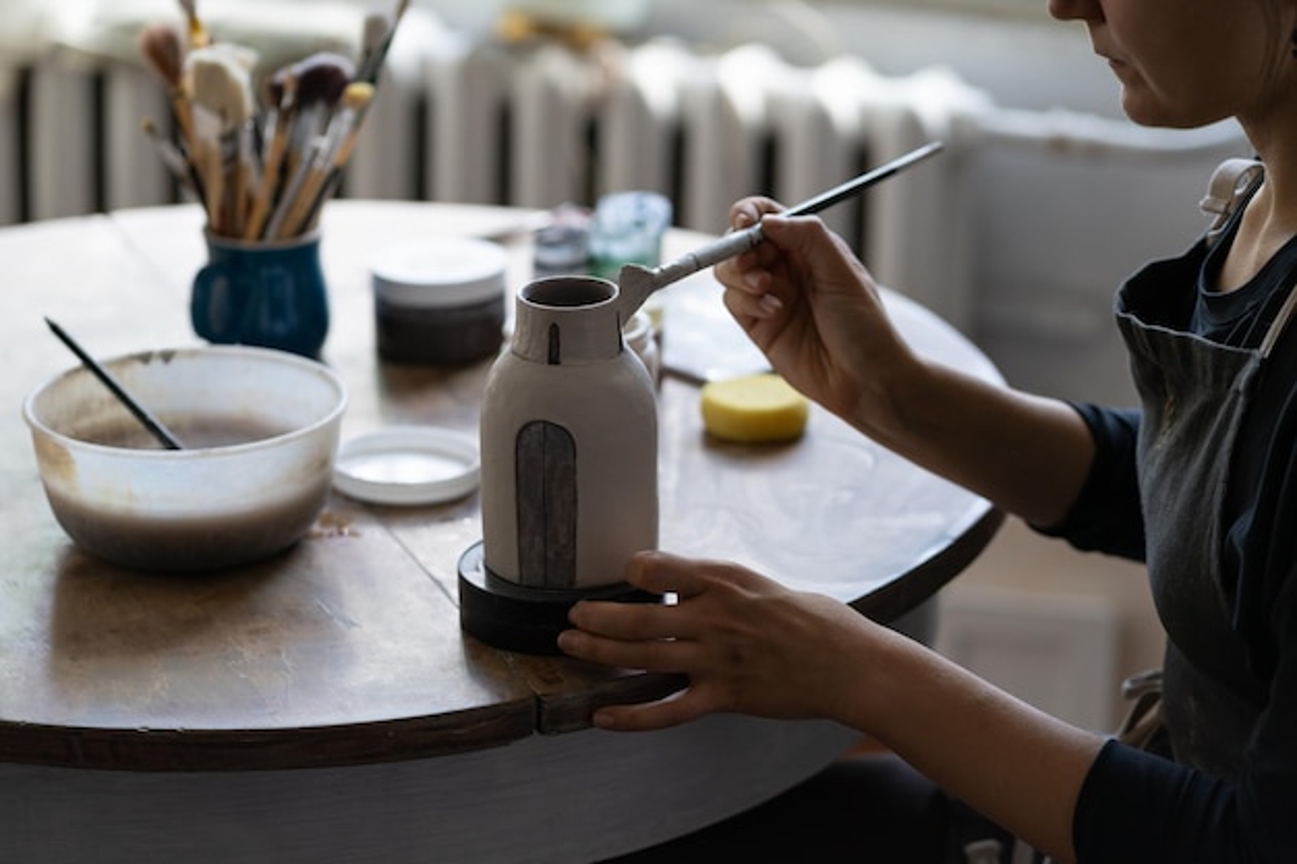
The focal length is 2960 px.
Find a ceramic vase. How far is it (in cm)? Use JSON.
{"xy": [568, 442], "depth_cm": 165.6}
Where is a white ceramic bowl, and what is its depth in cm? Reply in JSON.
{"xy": [202, 475], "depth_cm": 176.4}
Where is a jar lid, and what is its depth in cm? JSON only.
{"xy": [407, 467], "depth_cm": 196.1}
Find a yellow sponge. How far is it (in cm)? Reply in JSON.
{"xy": [755, 409], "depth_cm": 200.9}
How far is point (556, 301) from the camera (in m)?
1.70
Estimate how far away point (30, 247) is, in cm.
233.5
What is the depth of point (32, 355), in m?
2.12
